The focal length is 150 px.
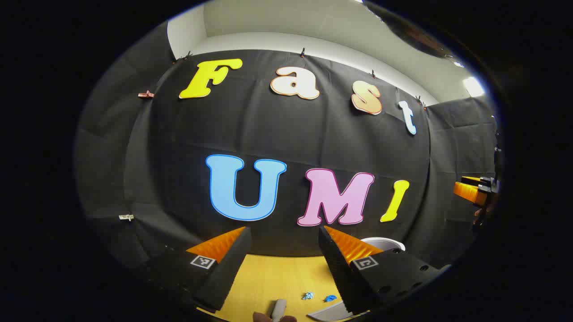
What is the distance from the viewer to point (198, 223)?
482mm

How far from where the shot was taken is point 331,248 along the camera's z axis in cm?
9.8

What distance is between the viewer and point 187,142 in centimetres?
47.3

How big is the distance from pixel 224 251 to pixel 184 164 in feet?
1.76

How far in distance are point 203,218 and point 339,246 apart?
0.58 metres

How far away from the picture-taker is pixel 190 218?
47.8cm

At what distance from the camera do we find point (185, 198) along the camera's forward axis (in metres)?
0.47

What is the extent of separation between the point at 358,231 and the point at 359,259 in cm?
66.3

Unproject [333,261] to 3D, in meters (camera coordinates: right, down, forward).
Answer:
(0.039, 0.090, 0.086)

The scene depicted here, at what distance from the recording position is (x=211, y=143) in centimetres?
48.4

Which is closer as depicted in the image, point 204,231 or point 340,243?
point 340,243

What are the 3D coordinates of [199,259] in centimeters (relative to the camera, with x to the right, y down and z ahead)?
(-5.6, 7.0, 6.0)

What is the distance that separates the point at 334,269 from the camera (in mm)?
81

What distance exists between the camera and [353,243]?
3.67 inches

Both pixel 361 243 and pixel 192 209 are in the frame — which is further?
pixel 192 209

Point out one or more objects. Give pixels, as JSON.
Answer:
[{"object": "dustpan", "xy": [329, 312]}, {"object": "bench", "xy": [277, 277]}]

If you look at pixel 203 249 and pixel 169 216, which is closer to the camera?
pixel 203 249

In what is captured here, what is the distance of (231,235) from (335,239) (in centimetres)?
9.7
